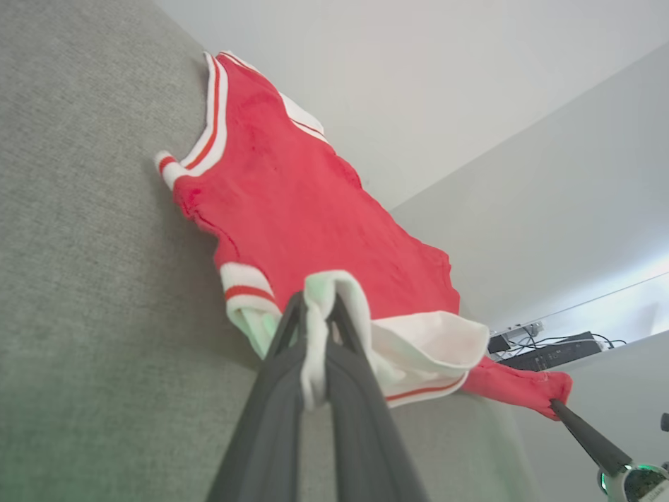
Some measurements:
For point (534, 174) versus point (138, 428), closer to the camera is point (138, 428).
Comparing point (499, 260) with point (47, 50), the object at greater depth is point (499, 260).
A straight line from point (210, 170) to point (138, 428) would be 15 centimetres long.
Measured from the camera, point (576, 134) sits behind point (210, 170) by 51 centimetres.
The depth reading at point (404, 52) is 53 centimetres.
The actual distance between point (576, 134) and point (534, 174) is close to 11 centimetres.
